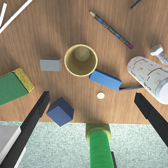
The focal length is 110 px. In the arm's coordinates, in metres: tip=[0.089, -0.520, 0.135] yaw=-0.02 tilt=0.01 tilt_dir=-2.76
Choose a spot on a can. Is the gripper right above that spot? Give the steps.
Can: pixel (159, 80)
Going straight down, the gripper lands at: (89, 62)
Gap right in the image ~ 0.108 m
Gap up in the image ~ -0.001 m
Image right, in the arm's axes = (cos(yaw), sin(yaw)) = (cos(-0.02), sin(-0.02)) = (1.000, -0.020)
Image up, in the arm's axes = (-sin(yaw), cos(yaw)) = (0.020, 1.000)
Move = gap right * image right + gap up * image up = 0.108 * (1.000, -0.020) + (-0.001) * (0.020, 1.000) = (0.108, -0.003) m
Target = tip + move = (0.089, -0.520) + (0.108, -0.003) = (0.197, -0.523) m
Length of the move = sqrt(0.108**2 + (-0.003)**2) = 0.108 m
Lined up (within 0.02 m)? 0.108 >= 0.02, so no
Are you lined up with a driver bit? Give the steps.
Driver bit: pixel (130, 87)
Going straight down, the gripper lands at: (89, 62)
Gap right in the image ~ 0.123 m
Gap up in the image ~ -0.080 m
Image right, in the arm's axes = (cos(yaw), sin(yaw)) = (cos(-0.02), sin(-0.02)) = (1.000, -0.020)
Image up, in the arm's axes = (-sin(yaw), cos(yaw)) = (0.020, 1.000)
Move = gap right * image right + gap up * image up = 0.123 * (1.000, -0.020) + (-0.080) * (0.020, 1.000) = (0.121, -0.082) m
Target = tip + move = (0.089, -0.520) + (0.121, -0.082) = (0.210, -0.602) m
Length of the move = sqrt(0.121**2 + (-0.082)**2) = 0.146 m
Lined up (within 0.02 m)? 0.146 >= 0.02, so no
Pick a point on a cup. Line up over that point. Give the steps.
Cup: pixel (80, 60)
Going straight down, the gripper lands at: (89, 62)
Gap right in the image ~ -0.021 m
Gap up in the image ~ -0.003 m
Image right, in the arm's axes = (cos(yaw), sin(yaw)) = (cos(-0.02), sin(-0.02)) = (1.000, -0.020)
Image up, in the arm's axes = (-sin(yaw), cos(yaw)) = (0.020, 1.000)
Move = gap right * image right + gap up * image up = -0.021 * (1.000, -0.020) + (-0.003) * (0.020, 1.000) = (-0.021, -0.003) m
Target = tip + move = (0.089, -0.520) + (-0.021, -0.003) = (0.068, -0.523) m
Length of the move = sqrt((-0.021)**2 + (-0.003)**2) = 0.021 m
Lined up already (within 0.02 m)? 0.021 >= 0.02, so no
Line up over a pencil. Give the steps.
Pencil: pixel (111, 30)
Going straight down, the gripper lands at: (89, 62)
Gap right in the image ~ 0.052 m
Gap up in the image ~ 0.072 m
Image right, in the arm's axes = (cos(yaw), sin(yaw)) = (cos(-0.02), sin(-0.02)) = (1.000, -0.020)
Image up, in the arm's axes = (-sin(yaw), cos(yaw)) = (0.020, 1.000)
Move = gap right * image right + gap up * image up = 0.052 * (1.000, -0.020) + 0.072 * (0.020, 1.000) = (0.053, 0.071) m
Target = tip + move = (0.089, -0.520) + (0.053, 0.071) = (0.142, -0.449) m
Length of the move = sqrt(0.053**2 + 0.071**2) = 0.089 m
Lined up already (within 0.02 m)? 0.089 >= 0.02, so no
